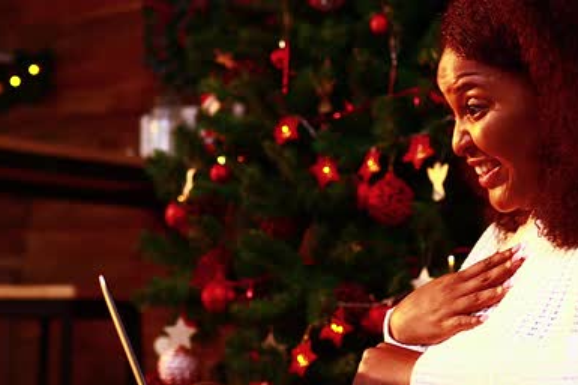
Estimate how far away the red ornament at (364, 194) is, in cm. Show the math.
Edge pixels: (363, 181), (363, 208)
True span ≈ 5.1 cm
Span in pixels = 208 - 181 = 27 px
Focal length ≈ 1140 px
Depth = focal length × true span / span in pixels = 1140 × 5.1 / 27 = 215.3 cm
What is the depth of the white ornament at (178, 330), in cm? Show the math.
Edge pixels: (165, 326), (190, 347)
True span ≈ 7.6 cm
Span in pixels = √((190 - 165)² + (347 - 326)²) = 33 px
Depth = focal length × true span / span in pixels = 1140 × 7.6 / 33 = 262.5 cm
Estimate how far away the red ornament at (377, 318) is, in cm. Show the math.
Edge pixels: (381, 303), (370, 332)
True span ≈ 5.8 cm
Span in pixels = √((381 - 370)² + (332 - 303)²) = 31 px
Depth = focal length × true span / span in pixels = 1140 × 5.8 / 31 = 213.3 cm
